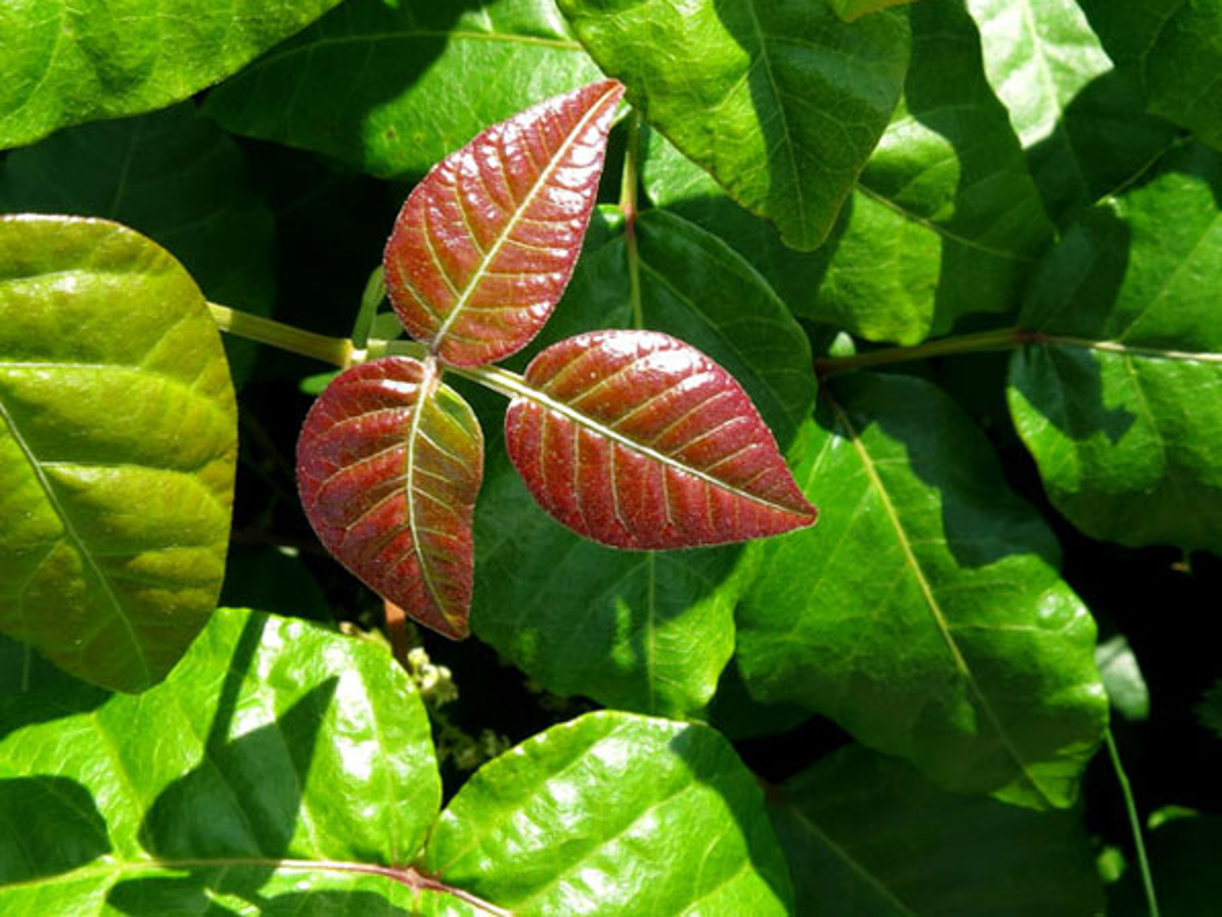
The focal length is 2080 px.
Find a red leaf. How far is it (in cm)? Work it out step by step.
Location: (648, 446)
Edges: (513, 392), (812, 515)
Size in the image = √((812 − 513)² + (515 − 392)²) = 323 px
Physical size ≈ 4.5 cm
Distance = focal length × physical size ÷ size in the image = 2080 × 4.5 ÷ 323 = 29.0 cm
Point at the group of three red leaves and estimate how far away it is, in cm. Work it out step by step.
Location: (564, 405)
Edges: (466, 630), (486, 130)
Size in the image = √((486 − 466)² + (630 − 130)²) = 500 px
Physical size ≈ 7.0 cm
Distance = focal length × physical size ÷ size in the image = 2080 × 7.0 ÷ 500 = 29.1 cm
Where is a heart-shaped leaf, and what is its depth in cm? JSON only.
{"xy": [42, 435], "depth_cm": 29.3}
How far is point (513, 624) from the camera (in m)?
0.348
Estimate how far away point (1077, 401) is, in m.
0.374
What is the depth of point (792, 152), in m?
0.306
